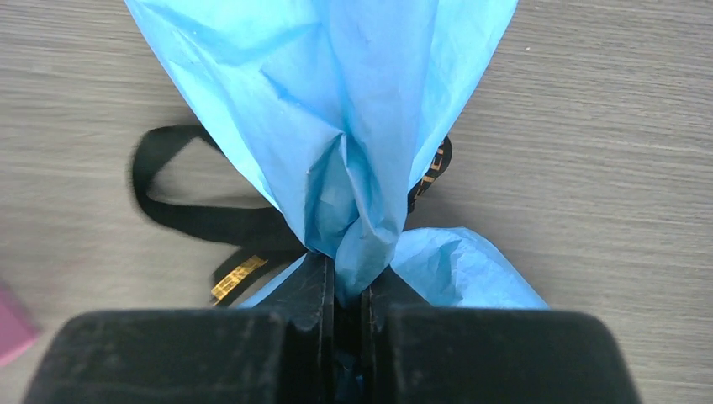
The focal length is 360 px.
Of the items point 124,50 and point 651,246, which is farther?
point 651,246

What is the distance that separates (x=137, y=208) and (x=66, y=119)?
66mm

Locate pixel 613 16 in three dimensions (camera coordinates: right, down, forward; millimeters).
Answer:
(151, -111, 214)

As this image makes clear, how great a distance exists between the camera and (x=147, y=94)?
218 millimetres

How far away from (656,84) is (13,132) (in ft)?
1.309

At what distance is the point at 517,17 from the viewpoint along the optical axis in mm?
211

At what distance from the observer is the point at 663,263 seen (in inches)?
10.11

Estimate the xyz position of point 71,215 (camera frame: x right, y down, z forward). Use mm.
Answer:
(-189, 8, 236)

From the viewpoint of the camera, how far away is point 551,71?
0.221 metres

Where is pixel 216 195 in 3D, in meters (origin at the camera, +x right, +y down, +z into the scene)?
(-0.092, -0.005, 0.235)

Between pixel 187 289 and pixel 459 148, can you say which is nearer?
pixel 459 148

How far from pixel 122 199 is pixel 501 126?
0.812 feet

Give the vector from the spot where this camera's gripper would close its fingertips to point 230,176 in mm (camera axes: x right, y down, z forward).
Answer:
(-79, -34, 82)

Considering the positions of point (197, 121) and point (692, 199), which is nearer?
point (197, 121)

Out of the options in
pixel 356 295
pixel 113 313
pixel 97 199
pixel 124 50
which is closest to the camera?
pixel 113 313

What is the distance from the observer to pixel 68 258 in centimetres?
24.3

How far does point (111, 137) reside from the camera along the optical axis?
224 millimetres

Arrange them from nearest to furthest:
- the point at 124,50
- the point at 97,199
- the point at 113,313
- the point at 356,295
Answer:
the point at 113,313
the point at 356,295
the point at 124,50
the point at 97,199

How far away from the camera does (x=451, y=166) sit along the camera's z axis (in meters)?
0.234

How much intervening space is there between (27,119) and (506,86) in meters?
0.294

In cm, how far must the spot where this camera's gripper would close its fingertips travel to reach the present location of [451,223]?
11.4

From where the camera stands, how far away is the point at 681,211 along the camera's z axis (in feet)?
0.810

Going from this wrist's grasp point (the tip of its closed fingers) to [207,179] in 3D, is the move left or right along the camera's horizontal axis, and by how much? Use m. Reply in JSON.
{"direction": "left", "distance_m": 0.094}

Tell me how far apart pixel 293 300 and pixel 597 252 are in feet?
0.822

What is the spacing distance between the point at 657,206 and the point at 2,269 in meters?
0.446

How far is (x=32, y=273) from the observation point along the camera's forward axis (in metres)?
0.246

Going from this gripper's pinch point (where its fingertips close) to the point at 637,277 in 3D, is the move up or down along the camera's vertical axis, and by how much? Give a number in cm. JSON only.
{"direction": "down", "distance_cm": 3.6}
